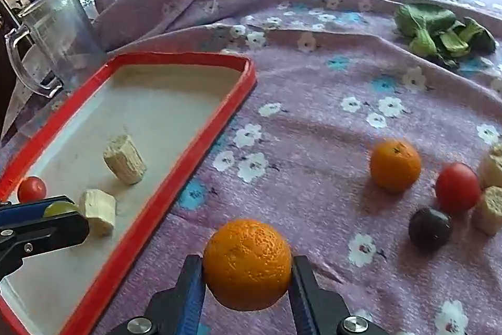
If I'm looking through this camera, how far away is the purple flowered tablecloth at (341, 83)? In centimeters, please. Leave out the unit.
28.6
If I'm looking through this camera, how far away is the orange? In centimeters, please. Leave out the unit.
10.7
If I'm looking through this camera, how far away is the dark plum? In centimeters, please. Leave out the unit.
16.4
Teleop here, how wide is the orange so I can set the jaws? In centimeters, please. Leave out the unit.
3.2
